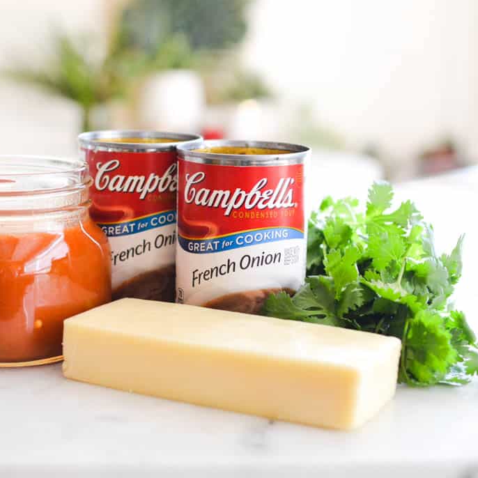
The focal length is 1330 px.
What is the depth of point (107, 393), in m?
0.597
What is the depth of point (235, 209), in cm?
63.1
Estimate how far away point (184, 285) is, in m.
0.653
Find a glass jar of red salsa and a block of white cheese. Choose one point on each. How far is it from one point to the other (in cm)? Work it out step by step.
Glass jar of red salsa: at (3, 259), depth ~ 61.0 cm
Block of white cheese: at (233, 361), depth ~ 57.4 cm
Gap in the image plane ~ 11.0 cm
Depth gap = 61.0 - 57.4 = 3.6 cm
Straight-line distance = sqrt(gap in the image plane**2 + depth gap**2) = sqrt(11.0**2 + 3.6**2) = 11.6 cm
